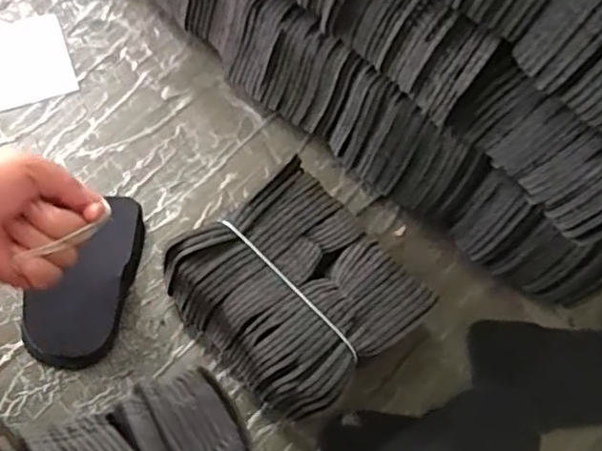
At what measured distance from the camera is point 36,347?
457 millimetres

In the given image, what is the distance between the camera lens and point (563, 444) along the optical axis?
0.508 m

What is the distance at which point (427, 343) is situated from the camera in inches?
20.89

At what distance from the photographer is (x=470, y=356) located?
1.728 feet

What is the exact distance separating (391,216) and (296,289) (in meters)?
0.165

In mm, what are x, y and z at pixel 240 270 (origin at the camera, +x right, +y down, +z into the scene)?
(-43, 32, 427)

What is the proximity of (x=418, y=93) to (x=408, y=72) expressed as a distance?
1.7 centimetres

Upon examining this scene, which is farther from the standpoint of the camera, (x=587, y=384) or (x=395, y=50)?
(x=587, y=384)

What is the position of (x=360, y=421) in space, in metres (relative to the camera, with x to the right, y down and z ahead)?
(0.046, 0.157, 0.484)

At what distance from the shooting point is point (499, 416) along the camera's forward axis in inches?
19.50

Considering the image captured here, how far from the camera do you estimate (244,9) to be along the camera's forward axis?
1.731 feet

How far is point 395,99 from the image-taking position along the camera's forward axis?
1.628 ft

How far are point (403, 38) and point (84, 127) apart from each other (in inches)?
11.14

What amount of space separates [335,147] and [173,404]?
283 mm

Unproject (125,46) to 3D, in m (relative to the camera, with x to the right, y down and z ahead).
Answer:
(-0.166, -0.164, 0.593)

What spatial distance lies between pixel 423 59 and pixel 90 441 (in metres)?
0.325

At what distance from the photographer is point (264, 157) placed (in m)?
0.574

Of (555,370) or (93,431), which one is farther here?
(555,370)

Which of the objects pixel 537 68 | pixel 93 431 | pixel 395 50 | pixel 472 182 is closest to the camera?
pixel 93 431

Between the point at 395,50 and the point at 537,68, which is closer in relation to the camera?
the point at 537,68

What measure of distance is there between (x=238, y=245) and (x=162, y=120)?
19.3 centimetres

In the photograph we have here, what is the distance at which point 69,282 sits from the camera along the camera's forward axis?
472 mm

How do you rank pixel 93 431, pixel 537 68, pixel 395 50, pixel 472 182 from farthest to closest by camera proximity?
1. pixel 472 182
2. pixel 395 50
3. pixel 537 68
4. pixel 93 431
